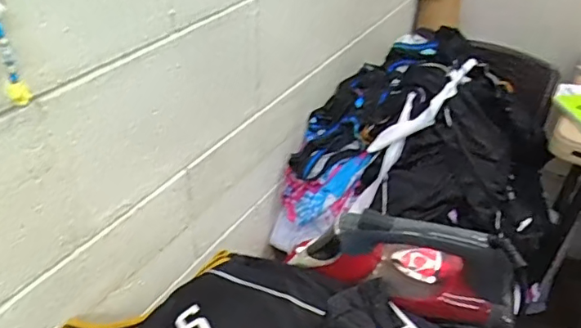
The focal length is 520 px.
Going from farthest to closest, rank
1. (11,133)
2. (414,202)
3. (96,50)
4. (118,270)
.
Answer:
(414,202)
(118,270)
(96,50)
(11,133)

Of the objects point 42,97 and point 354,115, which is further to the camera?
point 354,115

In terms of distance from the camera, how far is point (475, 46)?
1152 millimetres

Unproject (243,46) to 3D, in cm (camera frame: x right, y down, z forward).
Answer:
(-7.5, -18.7, 83.6)

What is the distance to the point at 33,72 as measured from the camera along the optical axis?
0.506 m

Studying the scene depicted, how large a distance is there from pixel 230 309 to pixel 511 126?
0.803 metres

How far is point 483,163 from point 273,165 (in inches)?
16.07

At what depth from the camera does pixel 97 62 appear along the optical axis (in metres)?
0.570

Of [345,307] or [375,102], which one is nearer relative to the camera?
[345,307]

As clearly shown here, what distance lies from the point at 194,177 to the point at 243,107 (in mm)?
173

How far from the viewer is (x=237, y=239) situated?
41.22 inches

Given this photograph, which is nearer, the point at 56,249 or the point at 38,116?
the point at 38,116

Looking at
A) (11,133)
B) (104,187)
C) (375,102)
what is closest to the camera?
(11,133)

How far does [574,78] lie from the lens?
1.249 metres

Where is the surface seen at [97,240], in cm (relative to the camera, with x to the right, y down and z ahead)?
(-24.9, 9.9, 66.2)

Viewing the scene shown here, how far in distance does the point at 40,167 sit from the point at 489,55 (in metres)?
0.928

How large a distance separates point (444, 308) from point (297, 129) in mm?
536

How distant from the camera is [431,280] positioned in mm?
654

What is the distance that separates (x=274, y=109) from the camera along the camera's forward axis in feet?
3.293

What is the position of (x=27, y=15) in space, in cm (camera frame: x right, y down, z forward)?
(-24.6, -13.9, 48.5)

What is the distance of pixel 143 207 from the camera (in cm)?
71.8

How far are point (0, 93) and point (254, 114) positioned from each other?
20.07 inches

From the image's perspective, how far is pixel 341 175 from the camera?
1062 millimetres
